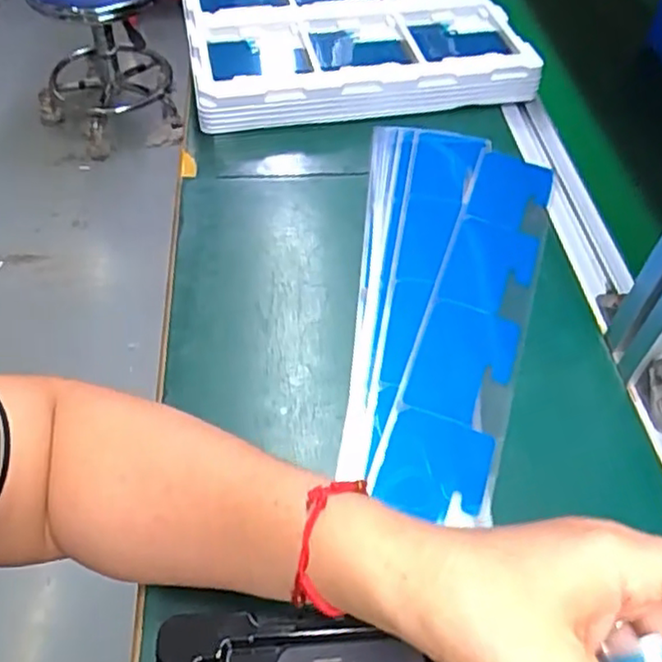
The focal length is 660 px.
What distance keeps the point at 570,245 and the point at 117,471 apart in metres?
0.36

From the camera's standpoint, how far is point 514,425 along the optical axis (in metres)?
0.42

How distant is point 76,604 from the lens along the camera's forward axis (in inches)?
41.05

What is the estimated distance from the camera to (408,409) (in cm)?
41.3

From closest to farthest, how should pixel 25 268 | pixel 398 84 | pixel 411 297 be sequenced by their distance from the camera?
1. pixel 411 297
2. pixel 398 84
3. pixel 25 268

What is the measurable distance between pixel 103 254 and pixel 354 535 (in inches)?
52.29

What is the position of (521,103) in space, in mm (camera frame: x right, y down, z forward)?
(178, -213, 610)

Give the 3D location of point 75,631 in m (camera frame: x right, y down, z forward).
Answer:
(-0.395, 0.460, 1.038)

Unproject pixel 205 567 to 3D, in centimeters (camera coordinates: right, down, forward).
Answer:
(-5.7, 10.7, 30.7)

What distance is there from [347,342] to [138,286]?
1120mm

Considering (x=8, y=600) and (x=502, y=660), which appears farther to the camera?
(x=8, y=600)

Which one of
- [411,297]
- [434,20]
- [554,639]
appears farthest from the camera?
[434,20]

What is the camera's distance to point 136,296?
1482mm

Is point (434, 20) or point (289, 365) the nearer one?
point (289, 365)

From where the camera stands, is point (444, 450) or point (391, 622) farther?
point (444, 450)

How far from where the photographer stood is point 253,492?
294 mm

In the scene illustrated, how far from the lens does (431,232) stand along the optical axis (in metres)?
0.50

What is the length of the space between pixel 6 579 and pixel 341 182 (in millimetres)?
863

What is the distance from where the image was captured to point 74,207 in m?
1.50

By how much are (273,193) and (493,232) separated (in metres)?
0.18

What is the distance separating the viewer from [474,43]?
62.0 centimetres

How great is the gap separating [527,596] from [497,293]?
271 millimetres

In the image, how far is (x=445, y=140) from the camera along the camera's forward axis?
23.10 inches
